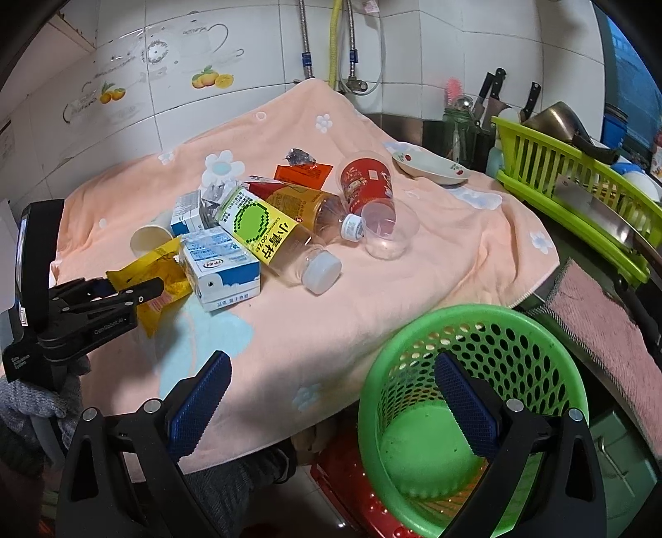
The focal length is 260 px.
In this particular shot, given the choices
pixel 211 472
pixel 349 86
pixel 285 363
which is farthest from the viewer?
pixel 349 86

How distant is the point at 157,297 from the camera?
0.213 m

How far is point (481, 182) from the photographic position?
0.462 meters

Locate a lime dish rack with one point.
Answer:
(579, 174)

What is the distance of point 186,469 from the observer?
0.581ft

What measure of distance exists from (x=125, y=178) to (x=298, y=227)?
47.9 cm

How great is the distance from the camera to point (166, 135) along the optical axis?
0.419m

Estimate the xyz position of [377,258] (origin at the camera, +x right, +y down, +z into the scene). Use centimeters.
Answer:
(5.5, -2.7, 28.9)

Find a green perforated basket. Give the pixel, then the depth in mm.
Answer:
[425,445], 350 mm

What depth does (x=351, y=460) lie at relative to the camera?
0.358 m

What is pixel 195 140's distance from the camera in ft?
1.487

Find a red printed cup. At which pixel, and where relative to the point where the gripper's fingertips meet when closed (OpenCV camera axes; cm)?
[366,182], offset (4.6, -16.4, 17.8)

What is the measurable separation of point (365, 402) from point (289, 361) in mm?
76

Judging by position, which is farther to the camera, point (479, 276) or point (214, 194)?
point (214, 194)

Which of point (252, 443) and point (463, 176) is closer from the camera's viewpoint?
point (252, 443)

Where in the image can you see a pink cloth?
[608, 331]

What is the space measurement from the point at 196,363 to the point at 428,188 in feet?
1.463

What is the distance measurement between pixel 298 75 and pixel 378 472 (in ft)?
2.493

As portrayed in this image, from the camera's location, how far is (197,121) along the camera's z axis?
0.441 meters

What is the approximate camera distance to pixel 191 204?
29.4 cm

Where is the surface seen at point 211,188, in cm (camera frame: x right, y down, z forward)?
(-19.3, -15.1, 36.3)

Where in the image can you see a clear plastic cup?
(389, 231)

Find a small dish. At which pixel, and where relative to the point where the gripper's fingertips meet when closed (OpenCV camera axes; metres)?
(430,165), offset (0.242, -0.319, 0.408)
